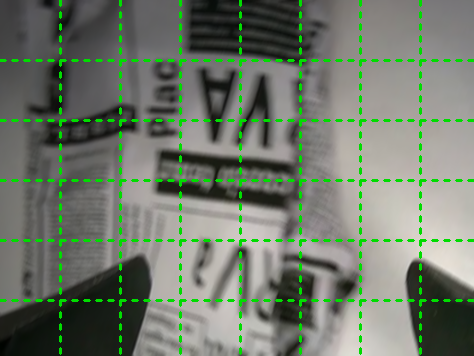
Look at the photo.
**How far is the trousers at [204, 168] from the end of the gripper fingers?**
183 millimeters

